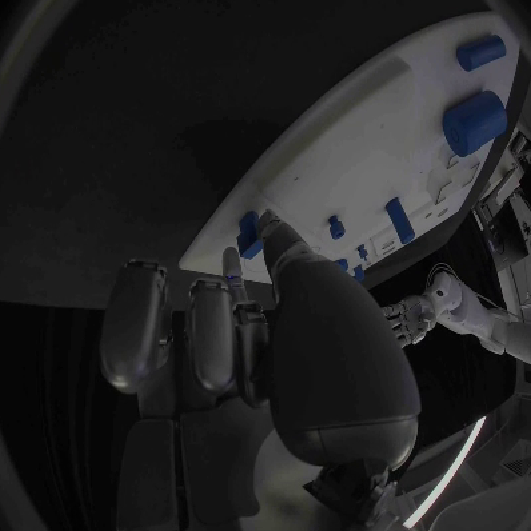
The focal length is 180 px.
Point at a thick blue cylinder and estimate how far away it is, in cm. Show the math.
Pixel: (395, 210)
Opposite edges: (391, 201), (409, 241)
Apparent size = √((409 - 391)² + (241 - 201)²) = 44 px
Actual size ≈ 3.8 cm
Depth = focal length × actual size / apparent size = 180 × 3.8 / 44 = 15.5 cm
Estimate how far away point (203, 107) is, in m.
0.074
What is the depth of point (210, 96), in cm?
7.0
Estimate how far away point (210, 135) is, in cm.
8.8
